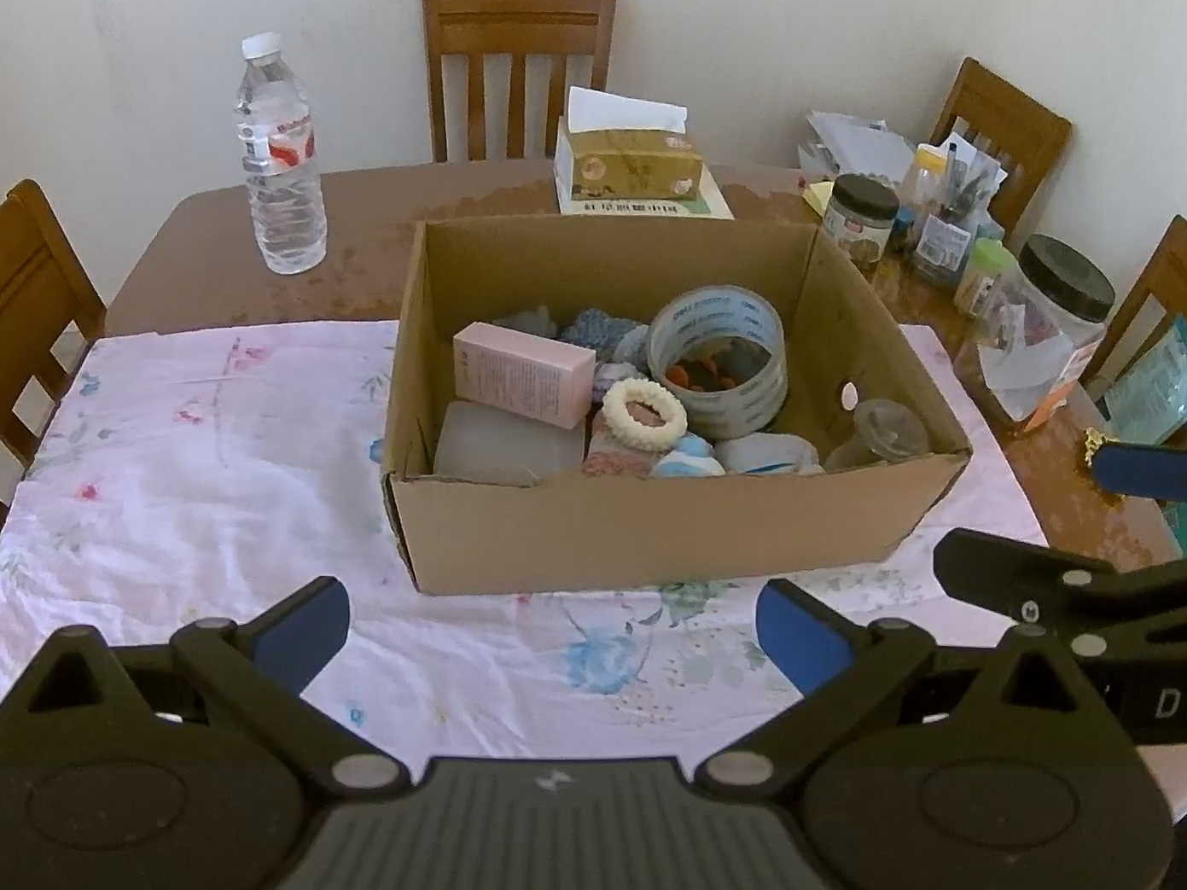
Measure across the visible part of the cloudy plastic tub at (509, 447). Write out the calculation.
True span ≈ 8.3 cm
Edge pixels: (438, 438), (583, 453)
Apparent span = √((583 - 438)² + (453 - 438)²) = 146 px
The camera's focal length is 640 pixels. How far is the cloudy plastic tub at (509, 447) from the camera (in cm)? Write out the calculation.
Depth = focal length × true span / apparent span = 640 × 8.3 / 146 = 36.4 cm
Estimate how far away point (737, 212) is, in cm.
63.7
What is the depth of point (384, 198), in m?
0.625
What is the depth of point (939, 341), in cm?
50.8
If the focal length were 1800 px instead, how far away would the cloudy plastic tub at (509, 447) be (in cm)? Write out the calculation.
Depth = focal length × true span / apparent span = 1800 × 8.3 / 146 = 102.3 cm
